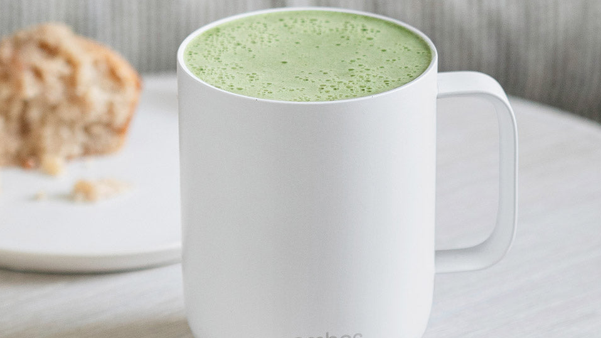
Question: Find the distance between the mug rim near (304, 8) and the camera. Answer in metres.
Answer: 0.479 metres

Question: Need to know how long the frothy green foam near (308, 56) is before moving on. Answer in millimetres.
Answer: 77 millimetres

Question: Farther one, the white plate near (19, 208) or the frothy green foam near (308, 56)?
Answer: The white plate

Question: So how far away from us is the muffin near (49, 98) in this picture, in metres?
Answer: 0.610 metres

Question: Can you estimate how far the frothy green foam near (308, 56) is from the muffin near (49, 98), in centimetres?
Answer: 19.1 centimetres

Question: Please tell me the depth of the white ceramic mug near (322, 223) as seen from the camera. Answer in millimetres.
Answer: 427 millimetres

